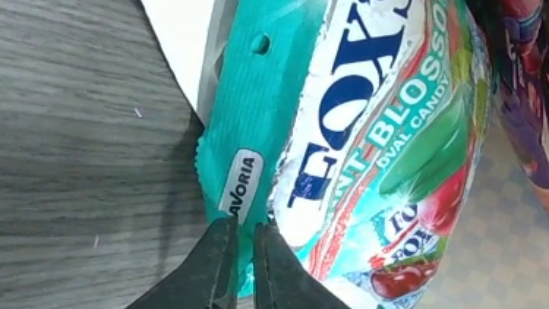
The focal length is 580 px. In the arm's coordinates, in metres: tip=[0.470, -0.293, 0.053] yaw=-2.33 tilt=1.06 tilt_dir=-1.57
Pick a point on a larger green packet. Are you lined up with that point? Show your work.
Larger green packet: pixel (343, 138)
Spot straight below the gripper: (235, 230)
Gap right in the image ≈ 0.030 m
Gap up in the image ≈ 0.022 m
Image right, in the arm's axes = (cos(yaw), sin(yaw)) = (cos(-2.33), sin(-2.33)) = (-0.688, -0.725)
Image up, in the arm's axes = (-sin(yaw), cos(yaw)) = (0.725, -0.688)
Move = gap right × image right + gap up × image up = 0.030 × (-0.688, -0.725) + 0.022 × (0.725, -0.688) = (-0.005, -0.037) m
Goal = tip + move = (0.470, -0.293) + (-0.005, -0.037) = (0.465, -0.330) m
Length of the move = √((-0.005)² + (-0.037)²) = 0.037 m
Lined up (within 0.02 m)? 0.037 ≥ 0.02, so no
